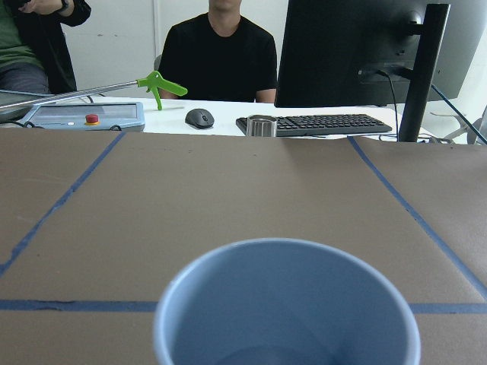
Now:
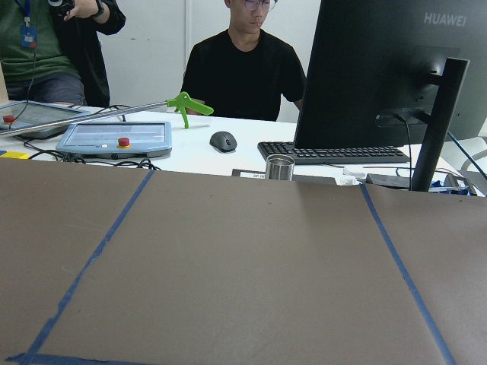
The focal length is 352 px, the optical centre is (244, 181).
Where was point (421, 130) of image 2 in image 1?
[403, 87]
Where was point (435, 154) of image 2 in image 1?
[421, 105]
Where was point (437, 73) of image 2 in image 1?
[418, 23]
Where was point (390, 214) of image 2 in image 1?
[383, 160]
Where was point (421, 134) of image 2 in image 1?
[404, 91]
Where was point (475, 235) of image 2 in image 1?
[472, 174]
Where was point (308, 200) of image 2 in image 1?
[295, 151]
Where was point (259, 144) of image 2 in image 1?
[238, 120]
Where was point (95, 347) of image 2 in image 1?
[57, 288]
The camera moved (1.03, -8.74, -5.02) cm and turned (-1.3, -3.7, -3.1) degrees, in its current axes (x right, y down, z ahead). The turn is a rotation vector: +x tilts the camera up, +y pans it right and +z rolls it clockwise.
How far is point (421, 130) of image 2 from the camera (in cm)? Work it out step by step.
Match in image 1: (403, 87)
Lens distortion: small
Corrected for the turn = (403, 87) rotated by (1.3, 3.7, 3.1) degrees = (438, 85)
Shift in y = 85 − 130 = -45 px
Pixels from centre = 85 − 181 = -96 px
Depth = (focal length × move down − pixels from centre × move ahead) ÷ shift = (352 × (-8.74) − (-96) × (-5.02)) ÷ (-45) = (-3076.48 − 481.92) ÷ (-45) = -3558.4 ÷ (-45) = 79.1 cm
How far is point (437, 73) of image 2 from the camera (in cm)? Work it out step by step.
Match in image 1: (418, 23)
Lens distortion: small
Corrected for the turn = (418, 23) rotated by (1.3, 3.7, 3.1) degrees = (458, 18)
Shift in y = 18 − 73 = -55 px
Pixels from centre = 18 − 181 = -163 px
Depth = (focal length × move down − pixels from centre × move ahead) ÷ shift = (352 × (-8.74) − (-163) × (-5.02)) ÷ (-55) = (-3076.48 − 818.26) ÷ (-55) = -3894.74 ÷ (-55) = 70.8 cm
